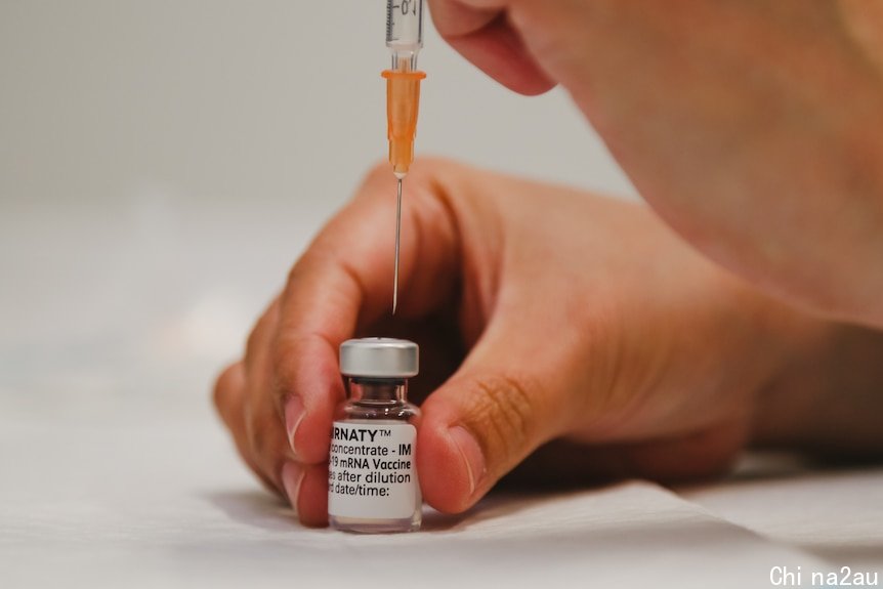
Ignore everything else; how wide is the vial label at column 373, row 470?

1.7 cm

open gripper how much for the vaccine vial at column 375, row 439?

1.4 cm

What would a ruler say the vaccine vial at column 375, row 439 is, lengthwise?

3.3 cm

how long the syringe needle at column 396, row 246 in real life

2.5 cm

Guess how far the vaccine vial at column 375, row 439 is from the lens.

26.8 cm

